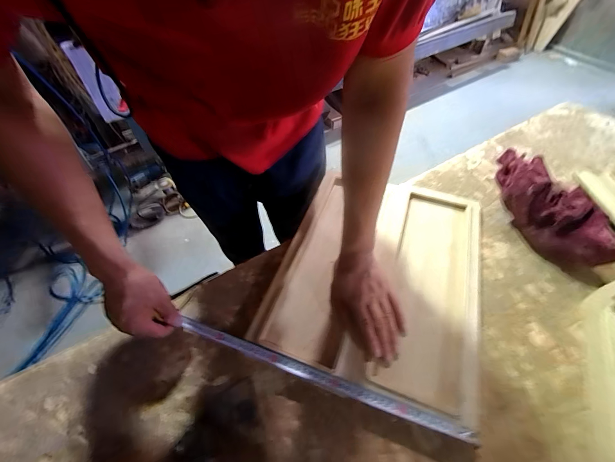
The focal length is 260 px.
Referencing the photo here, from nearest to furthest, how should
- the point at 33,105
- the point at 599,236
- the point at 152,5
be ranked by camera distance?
the point at 152,5 < the point at 33,105 < the point at 599,236

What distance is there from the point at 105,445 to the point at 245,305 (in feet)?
0.854

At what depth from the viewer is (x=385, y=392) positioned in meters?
0.388

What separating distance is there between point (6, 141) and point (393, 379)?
591 mm

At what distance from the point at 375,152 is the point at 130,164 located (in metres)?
1.543

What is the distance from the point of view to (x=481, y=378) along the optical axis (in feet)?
1.326

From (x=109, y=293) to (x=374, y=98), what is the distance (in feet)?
1.483

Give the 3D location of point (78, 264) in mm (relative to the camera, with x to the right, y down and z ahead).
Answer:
(-1276, 189, 1478)

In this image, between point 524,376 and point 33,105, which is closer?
point 33,105

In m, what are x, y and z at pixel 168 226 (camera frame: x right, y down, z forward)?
(-0.840, -0.030, 1.599)

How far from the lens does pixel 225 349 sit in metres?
0.446

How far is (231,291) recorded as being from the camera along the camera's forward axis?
20.03 inches

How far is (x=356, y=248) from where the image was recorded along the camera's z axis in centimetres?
44.9

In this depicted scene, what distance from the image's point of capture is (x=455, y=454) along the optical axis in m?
0.359

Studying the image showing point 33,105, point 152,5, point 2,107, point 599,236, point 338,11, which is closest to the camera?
point 338,11

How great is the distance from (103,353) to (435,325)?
56.5 centimetres

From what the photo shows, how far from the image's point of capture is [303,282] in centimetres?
51.2

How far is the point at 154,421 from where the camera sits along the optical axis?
15.28 inches

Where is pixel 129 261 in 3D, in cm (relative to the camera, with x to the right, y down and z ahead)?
(-25.8, 4.4, 38.3)

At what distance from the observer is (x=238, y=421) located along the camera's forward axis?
1.259 feet

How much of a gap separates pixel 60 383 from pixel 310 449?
40.7 centimetres

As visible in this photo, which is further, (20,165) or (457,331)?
(457,331)

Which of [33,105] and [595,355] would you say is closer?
[33,105]
